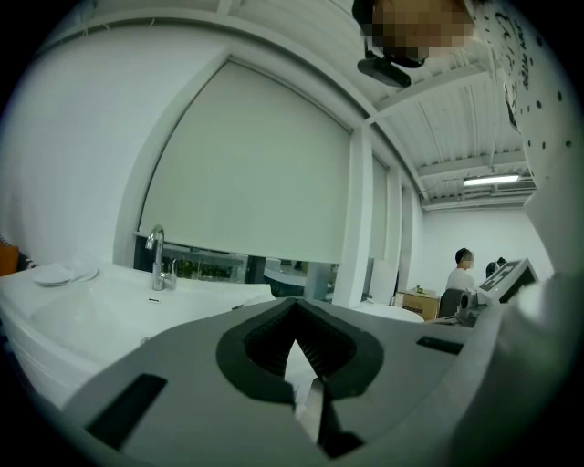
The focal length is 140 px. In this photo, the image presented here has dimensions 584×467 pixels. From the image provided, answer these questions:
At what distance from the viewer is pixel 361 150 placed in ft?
4.215

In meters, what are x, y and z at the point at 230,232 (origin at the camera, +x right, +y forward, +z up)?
(-0.367, 0.764, 0.001)

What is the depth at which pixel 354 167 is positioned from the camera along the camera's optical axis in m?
1.331

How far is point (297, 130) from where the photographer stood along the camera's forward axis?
0.999m

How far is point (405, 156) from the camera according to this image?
1642 millimetres

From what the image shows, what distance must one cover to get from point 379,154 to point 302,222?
1743mm

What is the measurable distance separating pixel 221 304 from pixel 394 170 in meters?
2.704

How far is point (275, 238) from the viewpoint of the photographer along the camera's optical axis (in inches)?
36.01

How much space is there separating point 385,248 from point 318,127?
5.925ft

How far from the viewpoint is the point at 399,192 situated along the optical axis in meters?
1.758

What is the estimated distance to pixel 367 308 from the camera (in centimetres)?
125.0

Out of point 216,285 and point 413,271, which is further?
point 413,271

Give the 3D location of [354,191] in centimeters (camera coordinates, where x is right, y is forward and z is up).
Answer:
(62.0, 129.6, 41.0)

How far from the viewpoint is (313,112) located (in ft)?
3.604

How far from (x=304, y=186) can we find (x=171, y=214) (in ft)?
2.961

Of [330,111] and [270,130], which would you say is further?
[330,111]

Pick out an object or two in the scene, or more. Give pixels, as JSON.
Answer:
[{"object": "faucet", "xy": [156, 256]}, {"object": "plate", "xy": [58, 275]}, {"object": "person", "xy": [460, 270]}]

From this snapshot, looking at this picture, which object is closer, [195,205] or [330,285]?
[195,205]
